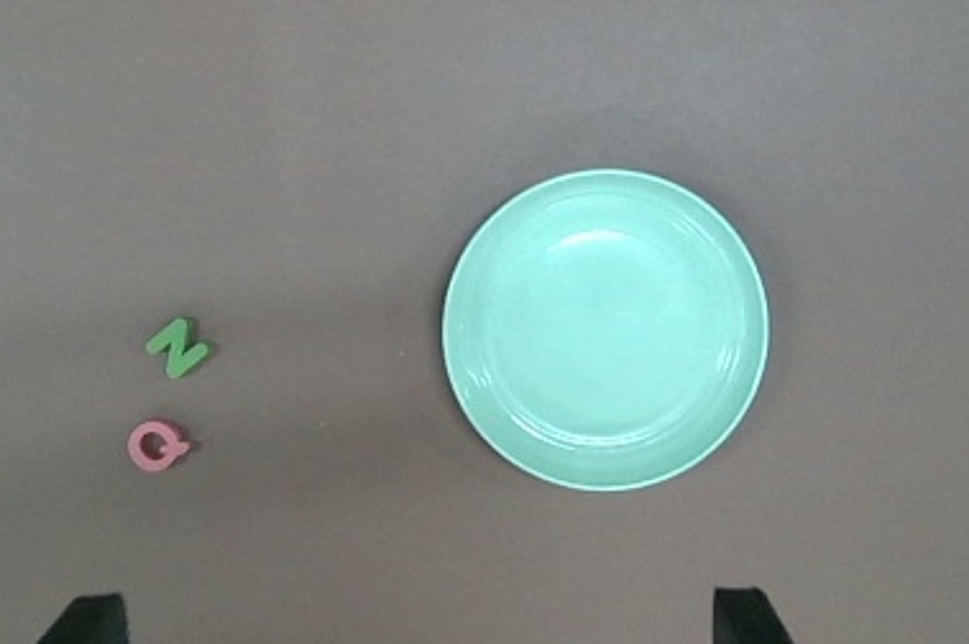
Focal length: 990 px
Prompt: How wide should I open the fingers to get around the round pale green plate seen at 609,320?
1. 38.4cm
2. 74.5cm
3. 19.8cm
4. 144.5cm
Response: 3.

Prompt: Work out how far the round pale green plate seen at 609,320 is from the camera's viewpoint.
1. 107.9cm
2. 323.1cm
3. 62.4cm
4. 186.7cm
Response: 3.

